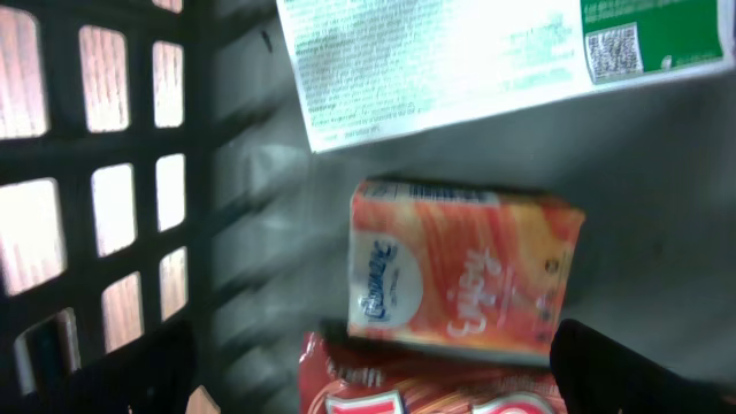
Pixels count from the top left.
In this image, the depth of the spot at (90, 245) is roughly 101 mm.
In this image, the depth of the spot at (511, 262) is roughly 123 mm.
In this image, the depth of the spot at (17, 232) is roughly 83 mm.
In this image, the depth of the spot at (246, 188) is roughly 149 mm.
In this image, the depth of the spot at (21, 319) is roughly 87 mm.
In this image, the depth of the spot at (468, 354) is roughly 160 mm.
